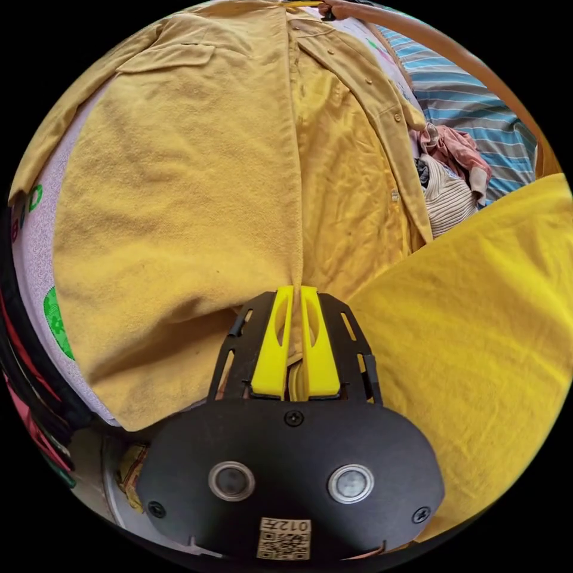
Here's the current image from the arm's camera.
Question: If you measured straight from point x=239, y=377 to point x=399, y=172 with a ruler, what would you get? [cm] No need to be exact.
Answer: 51

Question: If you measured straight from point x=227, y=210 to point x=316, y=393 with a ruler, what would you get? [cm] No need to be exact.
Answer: 18

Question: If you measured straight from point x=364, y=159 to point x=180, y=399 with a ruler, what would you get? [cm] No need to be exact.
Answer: 48

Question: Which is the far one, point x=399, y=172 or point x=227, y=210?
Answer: point x=399, y=172

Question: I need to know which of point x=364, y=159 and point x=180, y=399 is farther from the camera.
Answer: point x=364, y=159

